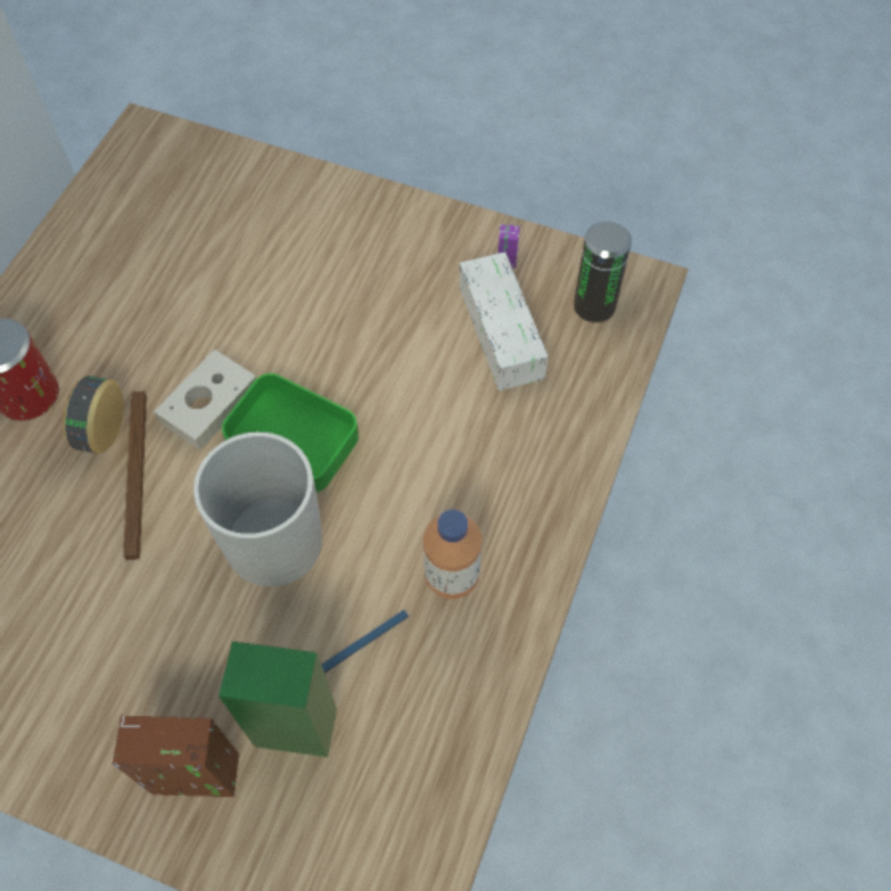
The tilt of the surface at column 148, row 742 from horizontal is 0°.
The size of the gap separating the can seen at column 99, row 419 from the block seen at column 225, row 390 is 3.9 cm.
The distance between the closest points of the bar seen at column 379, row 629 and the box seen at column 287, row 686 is 2.1 cm.
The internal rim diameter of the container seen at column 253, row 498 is 10.8 cm.
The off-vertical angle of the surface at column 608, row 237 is 90°.
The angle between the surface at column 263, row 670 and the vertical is 90°.
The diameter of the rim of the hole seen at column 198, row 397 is 3.2 cm.
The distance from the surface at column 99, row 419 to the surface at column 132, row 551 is 15.2 cm.
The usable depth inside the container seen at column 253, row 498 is 13.8 cm.
